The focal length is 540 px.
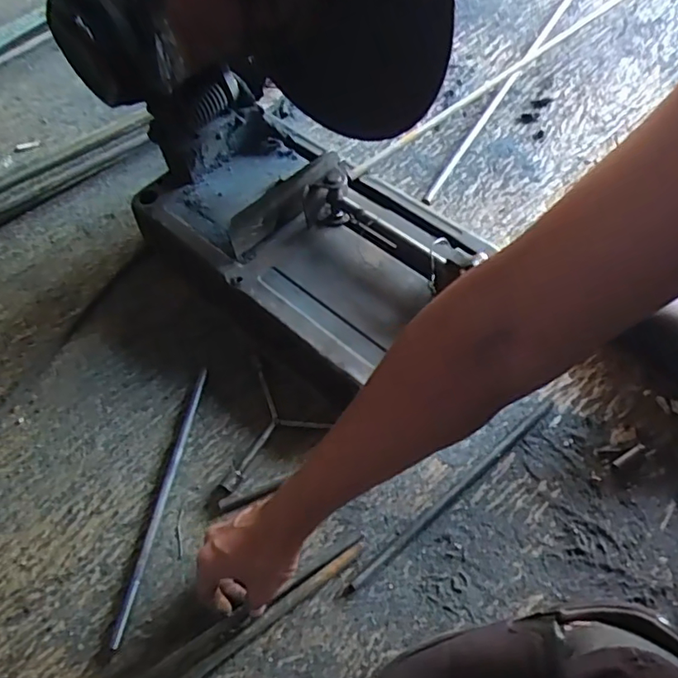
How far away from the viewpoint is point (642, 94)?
88.7 centimetres

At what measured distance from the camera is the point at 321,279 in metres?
0.640

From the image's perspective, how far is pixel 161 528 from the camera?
0.558 meters

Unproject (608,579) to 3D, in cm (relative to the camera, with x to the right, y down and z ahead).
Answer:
(26.1, 23.2, 52.4)

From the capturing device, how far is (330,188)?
0.637 metres

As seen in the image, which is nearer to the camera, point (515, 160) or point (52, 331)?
point (52, 331)

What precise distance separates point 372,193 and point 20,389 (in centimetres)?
50.5

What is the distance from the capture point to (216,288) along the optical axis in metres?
0.684

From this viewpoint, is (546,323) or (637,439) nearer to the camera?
(546,323)

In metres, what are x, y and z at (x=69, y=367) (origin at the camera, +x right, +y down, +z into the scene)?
(-0.333, 0.035, 0.668)

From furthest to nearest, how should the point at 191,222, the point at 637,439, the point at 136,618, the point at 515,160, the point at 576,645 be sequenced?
the point at 515,160 → the point at 191,222 → the point at 637,439 → the point at 136,618 → the point at 576,645

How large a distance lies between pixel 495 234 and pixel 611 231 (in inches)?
19.95

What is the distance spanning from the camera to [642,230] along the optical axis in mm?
256

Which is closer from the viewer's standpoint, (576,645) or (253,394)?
(576,645)

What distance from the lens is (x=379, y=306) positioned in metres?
0.613

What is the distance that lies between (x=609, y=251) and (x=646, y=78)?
83.9 cm

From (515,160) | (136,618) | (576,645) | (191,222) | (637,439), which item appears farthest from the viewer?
(515,160)

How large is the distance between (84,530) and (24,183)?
530 mm

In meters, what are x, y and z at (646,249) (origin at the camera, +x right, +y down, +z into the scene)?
(0.147, -0.043, 0.259)

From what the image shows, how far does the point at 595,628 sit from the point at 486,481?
0.561ft

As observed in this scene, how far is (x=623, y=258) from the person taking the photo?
264 millimetres

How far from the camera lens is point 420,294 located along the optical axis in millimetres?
613

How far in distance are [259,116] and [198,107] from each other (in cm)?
9.1
